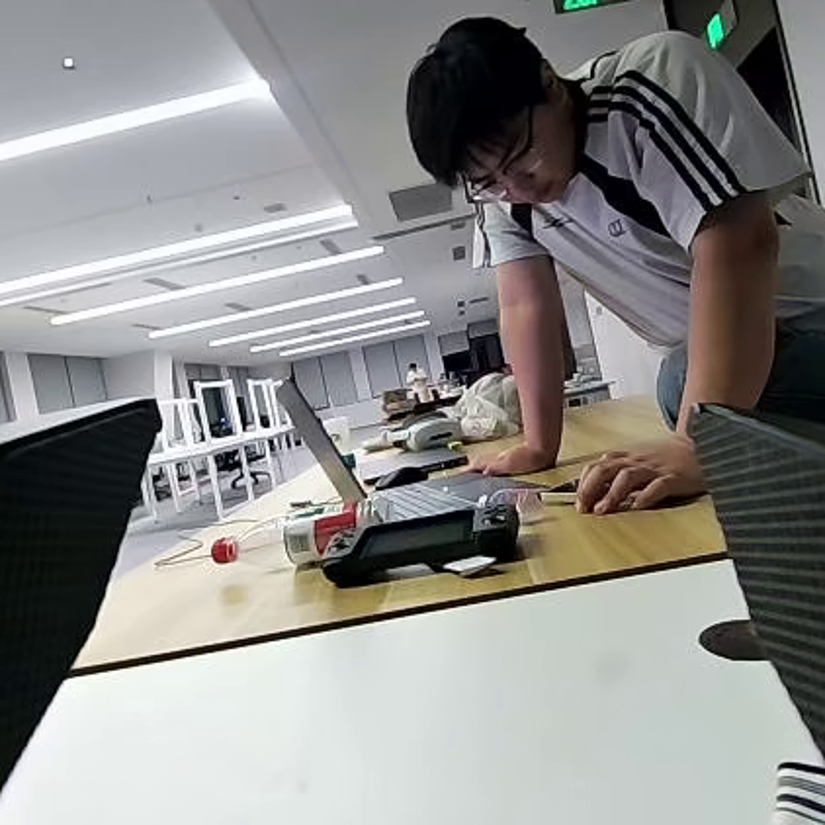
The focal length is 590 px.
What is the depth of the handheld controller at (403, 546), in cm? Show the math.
Actual size ≈ 19.5 cm
Opposite edges: (324, 560), (516, 528)
Size in pixels = √((516 - 324)² + (560 - 528)²) = 195 px
Depth = focal length × actual size / size in pixels = 590 × 19.5 / 195 = 59.0 cm
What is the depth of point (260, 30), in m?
2.725
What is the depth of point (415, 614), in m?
0.467
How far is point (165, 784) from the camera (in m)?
0.310
